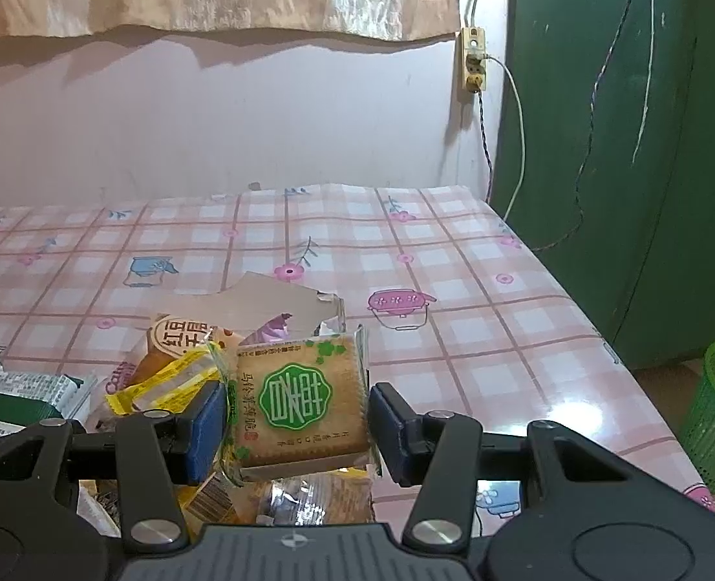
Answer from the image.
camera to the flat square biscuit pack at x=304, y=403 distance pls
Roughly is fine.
Maybe 130 mm.

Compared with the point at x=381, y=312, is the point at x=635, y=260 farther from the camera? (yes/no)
yes

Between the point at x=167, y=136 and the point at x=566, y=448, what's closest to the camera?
The point at x=566, y=448 is closest.

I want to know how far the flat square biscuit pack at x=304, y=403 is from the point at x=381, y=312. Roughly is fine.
It comes to 304 mm.

